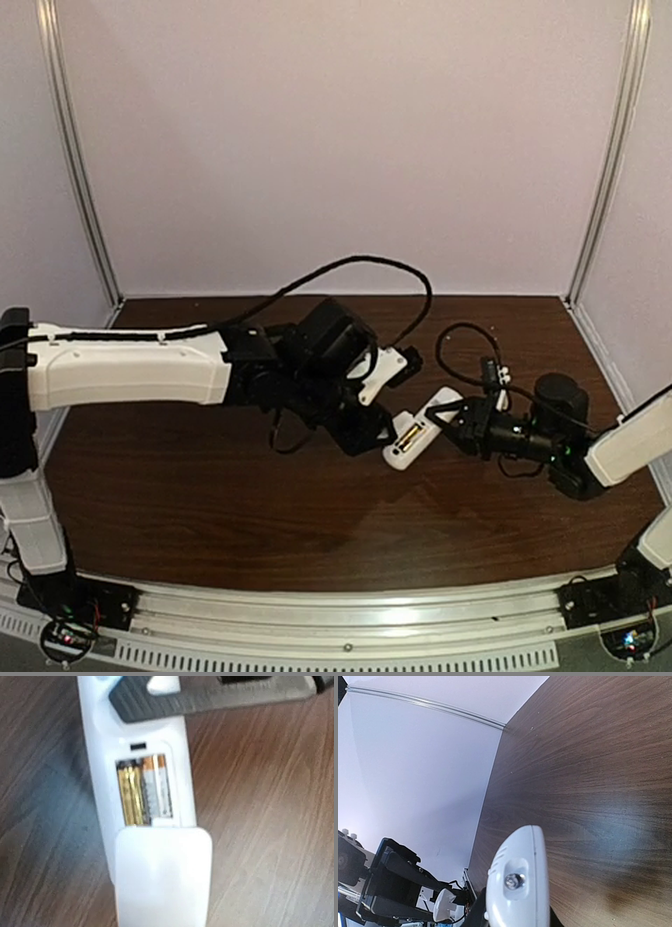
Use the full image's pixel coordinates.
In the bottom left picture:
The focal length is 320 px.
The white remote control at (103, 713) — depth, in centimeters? 12.3 centimeters
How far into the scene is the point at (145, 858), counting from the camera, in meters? 0.081 meters
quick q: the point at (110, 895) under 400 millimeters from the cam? yes
